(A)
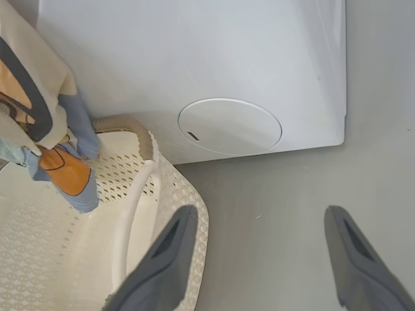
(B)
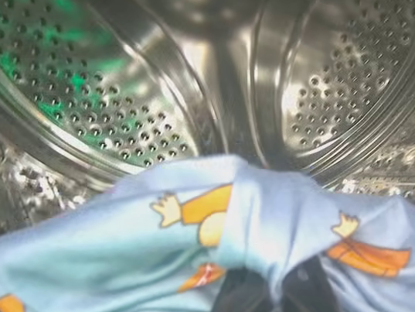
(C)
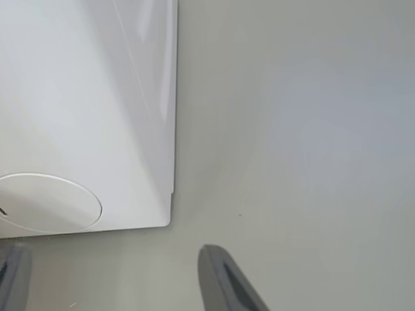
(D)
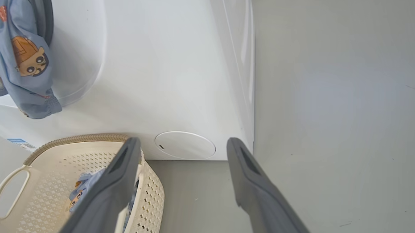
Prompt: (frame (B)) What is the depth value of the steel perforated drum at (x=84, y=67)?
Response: 16.3 inches

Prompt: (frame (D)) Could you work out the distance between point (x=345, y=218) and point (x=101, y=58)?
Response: 15.7 inches

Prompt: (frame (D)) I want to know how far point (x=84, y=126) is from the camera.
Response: 14.5 inches

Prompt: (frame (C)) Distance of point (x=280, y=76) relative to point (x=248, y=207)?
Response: 6.9 inches

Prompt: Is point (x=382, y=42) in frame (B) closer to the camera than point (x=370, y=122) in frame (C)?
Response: Yes

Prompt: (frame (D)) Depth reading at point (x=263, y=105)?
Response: 19.2 inches

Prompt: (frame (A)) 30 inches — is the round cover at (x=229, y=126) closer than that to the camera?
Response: Yes

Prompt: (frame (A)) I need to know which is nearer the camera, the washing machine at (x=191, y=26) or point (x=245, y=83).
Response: The washing machine at (x=191, y=26)

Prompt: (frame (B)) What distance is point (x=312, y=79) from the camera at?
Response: 16.5 inches

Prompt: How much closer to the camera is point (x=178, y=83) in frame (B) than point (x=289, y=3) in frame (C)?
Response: 7.0 inches

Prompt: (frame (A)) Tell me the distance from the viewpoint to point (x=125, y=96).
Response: 12.3 inches

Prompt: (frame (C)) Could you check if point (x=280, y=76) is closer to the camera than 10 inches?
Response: No

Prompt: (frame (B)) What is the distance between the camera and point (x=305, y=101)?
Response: 17.0 inches

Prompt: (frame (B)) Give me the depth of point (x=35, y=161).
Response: 16.4 inches

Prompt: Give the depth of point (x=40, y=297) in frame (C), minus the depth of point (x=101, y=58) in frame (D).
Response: 6.4 inches

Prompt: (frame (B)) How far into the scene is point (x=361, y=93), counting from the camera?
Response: 16.5 inches

